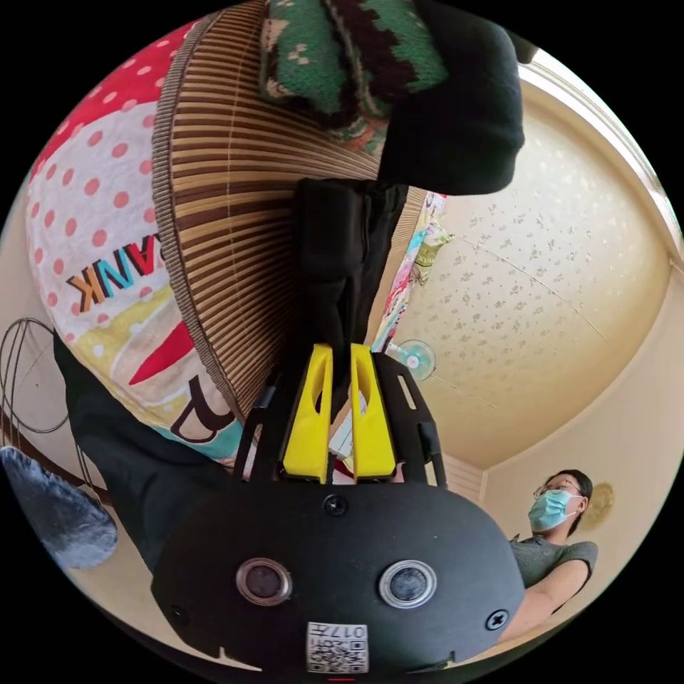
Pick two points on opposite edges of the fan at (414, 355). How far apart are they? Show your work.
Actual size ≈ 36.7 cm
Opposite edges: (401, 344), (432, 371)
Size in the image = √((432 - 401)² + (371 - 344)²) = 41 px
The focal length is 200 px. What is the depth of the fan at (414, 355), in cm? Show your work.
Distance = focal length × actual size / size in the image = 200 × 36.7 / 41 = 179.0 cm
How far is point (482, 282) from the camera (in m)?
1.306
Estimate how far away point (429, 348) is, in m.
1.649
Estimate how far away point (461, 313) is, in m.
1.547
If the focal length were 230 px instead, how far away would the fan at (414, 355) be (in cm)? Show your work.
Distance = focal length × actual size / size in the image = 230 × 36.7 / 41 = 205.9 cm
